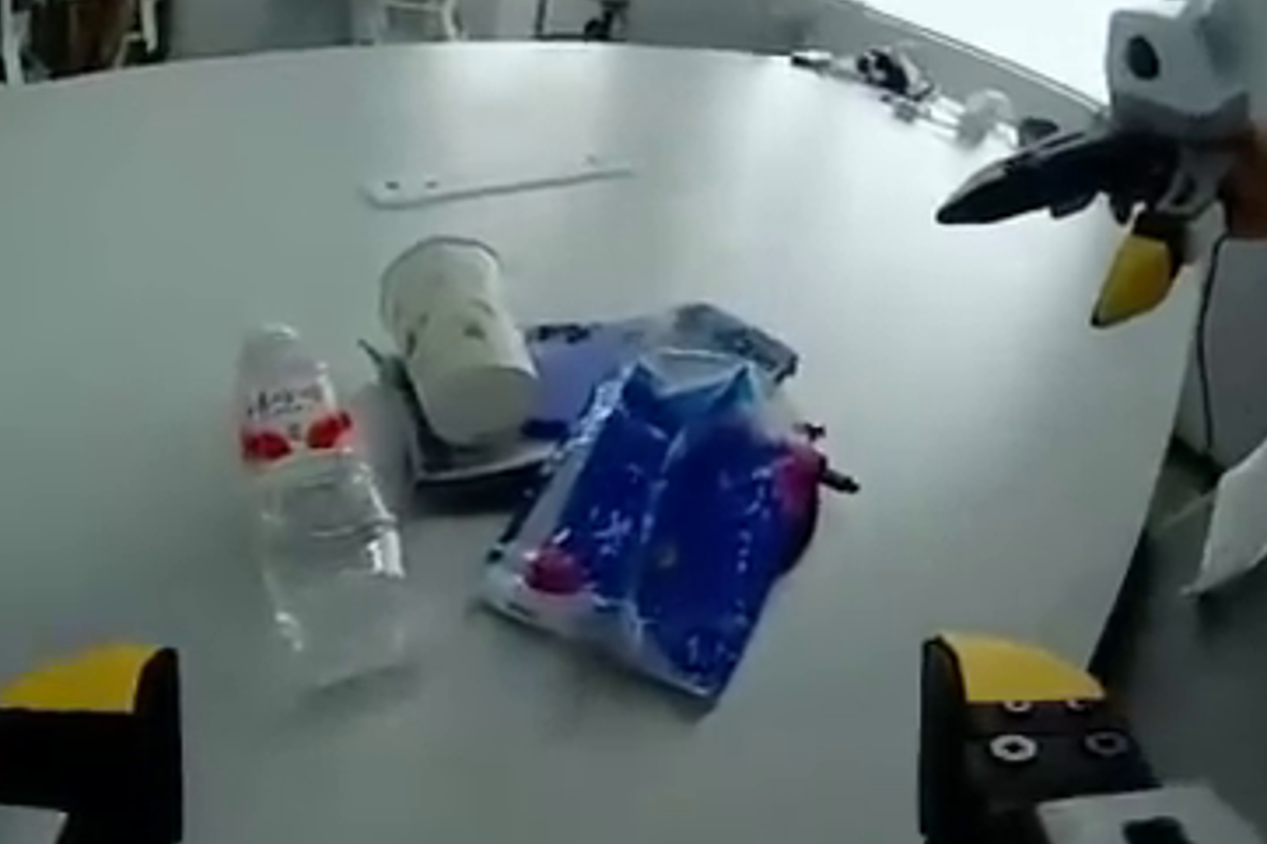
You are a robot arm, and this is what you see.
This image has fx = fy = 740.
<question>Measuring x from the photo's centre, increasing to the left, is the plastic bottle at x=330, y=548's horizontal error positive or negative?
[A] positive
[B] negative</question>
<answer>A</answer>
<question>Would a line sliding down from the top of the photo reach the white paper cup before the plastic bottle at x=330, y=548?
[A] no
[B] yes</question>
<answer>B</answer>
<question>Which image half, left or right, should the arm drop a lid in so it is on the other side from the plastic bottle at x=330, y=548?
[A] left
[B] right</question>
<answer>B</answer>
